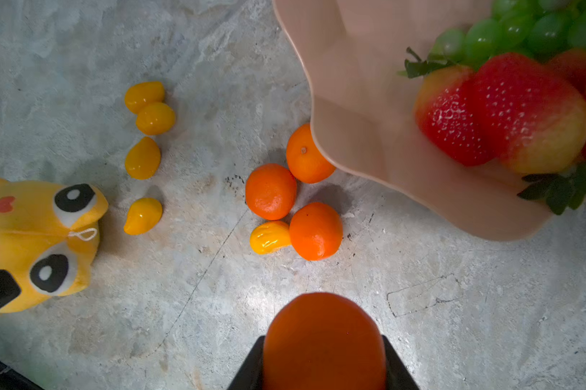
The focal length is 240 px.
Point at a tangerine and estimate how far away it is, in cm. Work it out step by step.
Location: (310, 167)
Edge pixels: (292, 134), (320, 181)
Size in pixels = sqrt((320 - 292)^2 + (181 - 134)^2) = 55 px
Actual size: about 4.0 cm
Depth = focal length * actual size / size in pixels = 240 * 4.0 / 55 = 17.5 cm
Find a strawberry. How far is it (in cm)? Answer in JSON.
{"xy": [531, 111], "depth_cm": 11.1}
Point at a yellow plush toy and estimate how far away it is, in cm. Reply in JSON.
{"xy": [38, 233], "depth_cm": 20.7}
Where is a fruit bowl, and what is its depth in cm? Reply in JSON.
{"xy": [351, 36], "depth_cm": 17.5}
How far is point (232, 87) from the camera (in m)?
0.228
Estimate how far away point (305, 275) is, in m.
0.213
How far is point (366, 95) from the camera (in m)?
0.174
